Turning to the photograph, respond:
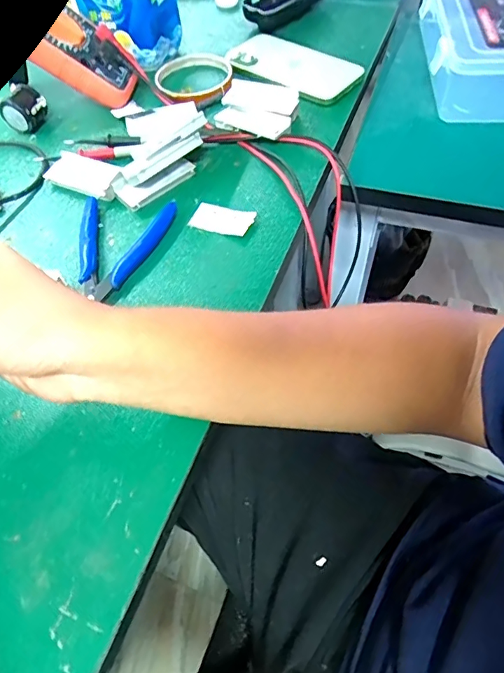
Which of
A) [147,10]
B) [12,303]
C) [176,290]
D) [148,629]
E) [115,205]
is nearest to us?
[12,303]

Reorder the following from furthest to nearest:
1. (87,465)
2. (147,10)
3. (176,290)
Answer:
(147,10) > (176,290) > (87,465)

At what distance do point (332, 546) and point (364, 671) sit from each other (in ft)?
0.32

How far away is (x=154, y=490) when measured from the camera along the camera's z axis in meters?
0.27

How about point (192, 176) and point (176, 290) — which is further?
point (192, 176)

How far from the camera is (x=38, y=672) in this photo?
22.6 cm

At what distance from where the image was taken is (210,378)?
0.25 m

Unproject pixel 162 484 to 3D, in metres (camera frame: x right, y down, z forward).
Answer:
(-0.053, 0.087, 0.274)

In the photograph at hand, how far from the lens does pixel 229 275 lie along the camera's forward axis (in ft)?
1.17

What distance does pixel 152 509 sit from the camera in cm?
26.7

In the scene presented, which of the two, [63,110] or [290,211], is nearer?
[290,211]

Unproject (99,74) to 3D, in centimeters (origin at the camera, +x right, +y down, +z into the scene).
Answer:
(-15.2, -26.2, 46.6)

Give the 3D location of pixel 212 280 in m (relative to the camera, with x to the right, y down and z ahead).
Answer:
(-0.030, -0.043, 0.357)

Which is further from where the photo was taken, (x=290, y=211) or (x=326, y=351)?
(x=290, y=211)

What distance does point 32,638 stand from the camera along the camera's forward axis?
0.23 meters

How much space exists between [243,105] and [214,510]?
1.361 ft

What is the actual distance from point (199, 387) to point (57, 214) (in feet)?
0.83

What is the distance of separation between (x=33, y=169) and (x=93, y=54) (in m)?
0.14

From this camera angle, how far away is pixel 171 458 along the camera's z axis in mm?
282

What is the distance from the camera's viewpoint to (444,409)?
29.3cm

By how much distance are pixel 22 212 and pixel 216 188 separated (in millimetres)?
175

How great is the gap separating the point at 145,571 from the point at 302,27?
579 millimetres

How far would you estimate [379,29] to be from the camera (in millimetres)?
550
